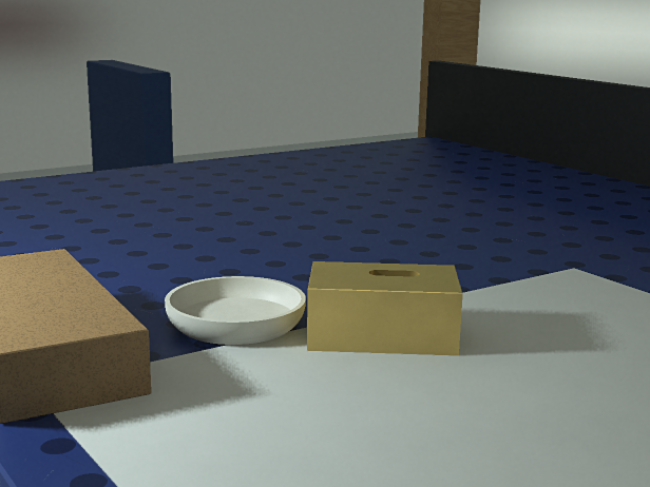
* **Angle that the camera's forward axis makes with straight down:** 74°
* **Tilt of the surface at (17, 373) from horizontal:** 90°
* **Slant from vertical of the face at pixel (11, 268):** 90°
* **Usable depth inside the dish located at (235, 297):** 1.5 cm
